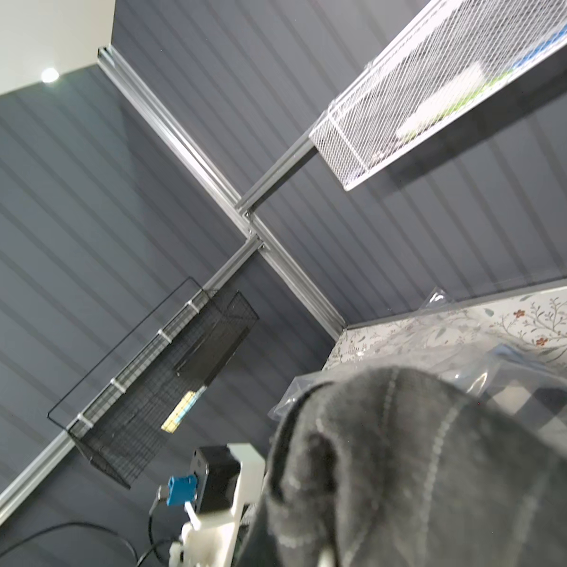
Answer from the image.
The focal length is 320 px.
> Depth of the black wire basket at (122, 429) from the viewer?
620 millimetres
